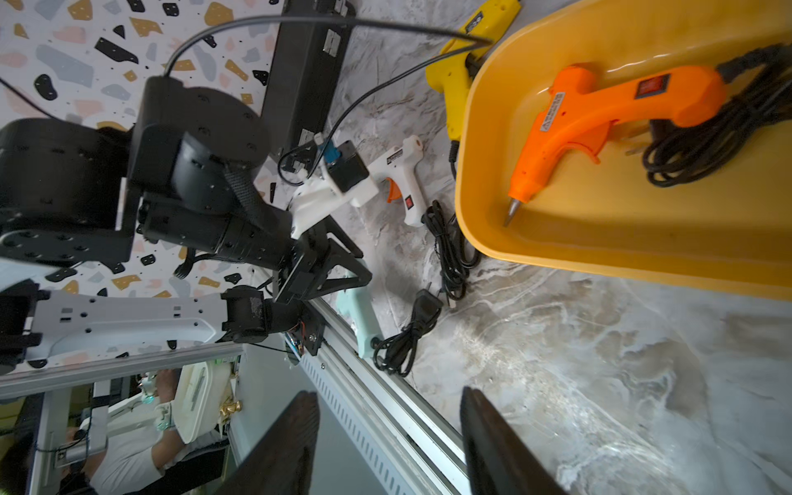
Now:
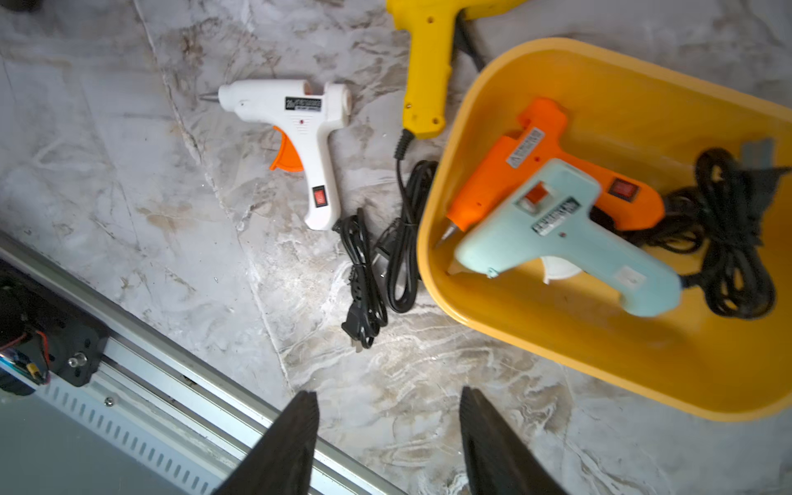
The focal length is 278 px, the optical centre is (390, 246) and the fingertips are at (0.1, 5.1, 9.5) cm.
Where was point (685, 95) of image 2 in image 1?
out of view
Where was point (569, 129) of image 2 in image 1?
[598, 75]
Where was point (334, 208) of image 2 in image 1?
[419, 207]
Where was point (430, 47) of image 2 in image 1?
[452, 88]
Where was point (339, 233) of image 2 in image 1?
[423, 222]
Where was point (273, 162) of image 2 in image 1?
[388, 198]
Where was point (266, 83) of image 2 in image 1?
[380, 157]
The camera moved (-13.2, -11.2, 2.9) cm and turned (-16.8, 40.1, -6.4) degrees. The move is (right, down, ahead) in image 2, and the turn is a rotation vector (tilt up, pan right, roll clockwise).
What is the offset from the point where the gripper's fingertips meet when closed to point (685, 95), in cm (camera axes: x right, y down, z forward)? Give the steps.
Same point in image 1: out of view, so can't triangulate
Depth ≈ 15.8 cm
Right of the camera ≈ 16.9 cm
Down from the camera ≈ -8.0 cm
From the fingertips = (right, down, depth) − fingertips = (16.9, -8.0, 15.8) − (0.1, 5.1, 9.5) = (16.8, -13.1, 6.3) cm
Between the fingers? no
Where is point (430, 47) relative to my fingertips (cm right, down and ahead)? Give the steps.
Same point in image 1: (452, 88)
Lens distortion: small
With the camera's turn undone = (452, 88) rotated by (16.8, -40.1, 6.4) degrees = (264, -70)
Disparity in x = 264 − 430 = -166 px
Pixels from centre = 264 − 390 = -126 px
Depth = (focal length × move right − pixels from centre × move ahead) ÷ disparity = (278 × (-13.2) − (-126) × 2.9) ÷ (-166) = (-3669.6 − (-365.4)) ÷ (-166) = -3304.2 ÷ (-166) = 19.9 cm
Right of the camera ≈ 2.9 cm
Down from the camera ≈ -13.3 cm
From the fingertips = (right, down, depth) − fingertips = (2.9, -13.3, 19.9) − (0.1, 5.1, 9.5) = (2.8, -18.4, 10.4) cm
Between the fingers? no
